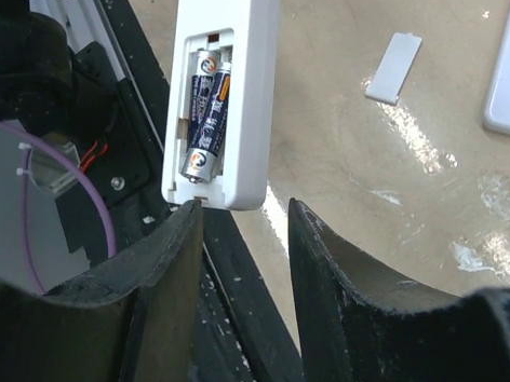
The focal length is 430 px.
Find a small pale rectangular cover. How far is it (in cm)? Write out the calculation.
Position in the image: (393, 68)
Endpoints: (379, 101), (407, 33)
Span in the image = √((407 - 379)² + (101 - 33)²) = 74 px
Actual span ≈ 6.4 cm
Distance from the camera = focal length · actual span / span in the image = 430 · 6.4 / 74 = 37.2 cm
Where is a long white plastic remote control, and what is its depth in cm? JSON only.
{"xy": [239, 22], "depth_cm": 14.3}
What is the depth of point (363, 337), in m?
0.053
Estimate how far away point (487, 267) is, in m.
0.286
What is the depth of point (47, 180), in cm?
45.7
